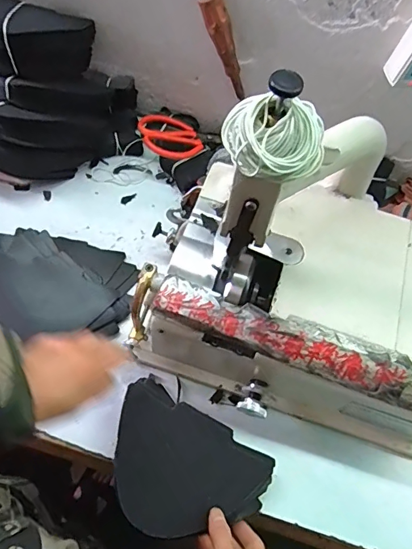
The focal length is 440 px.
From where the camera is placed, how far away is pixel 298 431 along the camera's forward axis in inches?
21.79

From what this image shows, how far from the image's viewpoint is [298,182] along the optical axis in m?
0.40

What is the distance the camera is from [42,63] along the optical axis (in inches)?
24.03

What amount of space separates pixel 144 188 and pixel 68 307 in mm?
235

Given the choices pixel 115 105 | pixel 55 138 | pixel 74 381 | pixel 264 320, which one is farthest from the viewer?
pixel 115 105

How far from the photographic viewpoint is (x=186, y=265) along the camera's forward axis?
0.50m

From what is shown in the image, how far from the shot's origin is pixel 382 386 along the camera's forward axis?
44.6 centimetres

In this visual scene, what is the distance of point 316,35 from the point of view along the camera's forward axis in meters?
0.56

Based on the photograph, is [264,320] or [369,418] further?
[369,418]

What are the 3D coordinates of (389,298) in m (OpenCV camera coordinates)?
(0.201, 0.026, 0.483)

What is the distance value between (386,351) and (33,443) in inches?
15.86

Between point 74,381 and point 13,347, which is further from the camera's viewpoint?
point 74,381

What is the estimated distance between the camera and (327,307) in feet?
1.55

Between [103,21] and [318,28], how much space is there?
1.007ft

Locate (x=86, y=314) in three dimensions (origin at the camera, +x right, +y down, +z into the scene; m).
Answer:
(-0.157, 0.053, 0.579)

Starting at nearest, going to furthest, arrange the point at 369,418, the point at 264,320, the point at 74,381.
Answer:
the point at 74,381, the point at 264,320, the point at 369,418

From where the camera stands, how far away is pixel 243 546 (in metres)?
0.47

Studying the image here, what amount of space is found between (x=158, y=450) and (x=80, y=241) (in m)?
0.31

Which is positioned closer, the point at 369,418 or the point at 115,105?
the point at 369,418

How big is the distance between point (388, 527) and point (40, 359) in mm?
434

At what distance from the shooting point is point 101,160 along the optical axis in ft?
2.33

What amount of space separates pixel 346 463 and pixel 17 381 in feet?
1.31

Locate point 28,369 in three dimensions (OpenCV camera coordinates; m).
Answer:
(-0.157, 0.084, 0.390)
